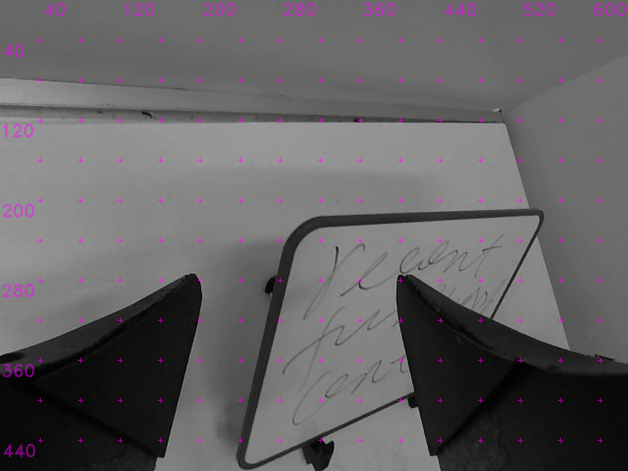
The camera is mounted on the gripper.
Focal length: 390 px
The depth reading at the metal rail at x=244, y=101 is 391 millimetres.
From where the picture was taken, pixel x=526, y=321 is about 603 millimetres away.
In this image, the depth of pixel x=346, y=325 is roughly 267 millimetres.
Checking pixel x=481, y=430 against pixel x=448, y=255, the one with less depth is pixel x=481, y=430.
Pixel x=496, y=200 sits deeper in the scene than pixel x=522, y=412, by 557 millimetres.
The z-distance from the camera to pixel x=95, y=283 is 272 millimetres.
